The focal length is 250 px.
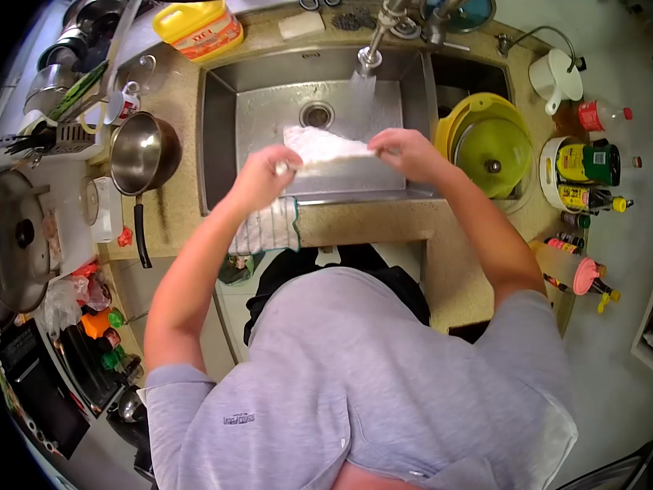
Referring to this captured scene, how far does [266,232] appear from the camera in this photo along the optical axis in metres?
0.546

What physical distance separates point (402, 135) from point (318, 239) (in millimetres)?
284

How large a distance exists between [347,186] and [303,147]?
313 millimetres

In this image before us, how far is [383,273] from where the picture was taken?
0.483 metres

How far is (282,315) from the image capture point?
0.331 meters

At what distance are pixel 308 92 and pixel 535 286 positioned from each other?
75.2 centimetres

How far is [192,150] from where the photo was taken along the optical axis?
0.504 meters

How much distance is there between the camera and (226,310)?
4.608ft

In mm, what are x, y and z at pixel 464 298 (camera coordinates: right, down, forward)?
(359, 144, 576)

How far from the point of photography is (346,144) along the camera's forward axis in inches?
17.36

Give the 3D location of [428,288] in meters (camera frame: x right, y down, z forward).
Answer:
(0.247, 0.108, 0.570)

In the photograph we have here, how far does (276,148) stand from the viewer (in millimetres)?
373

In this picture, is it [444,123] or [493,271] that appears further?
[444,123]

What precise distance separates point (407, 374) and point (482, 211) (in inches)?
10.00

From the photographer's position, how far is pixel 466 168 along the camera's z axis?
0.578 m

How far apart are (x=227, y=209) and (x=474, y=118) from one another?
514 mm

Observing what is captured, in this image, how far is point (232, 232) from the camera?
0.347m

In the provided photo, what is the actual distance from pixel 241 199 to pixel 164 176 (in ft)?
1.052

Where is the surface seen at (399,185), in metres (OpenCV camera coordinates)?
(0.218, -0.180, 0.720)

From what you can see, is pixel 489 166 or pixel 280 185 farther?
pixel 489 166
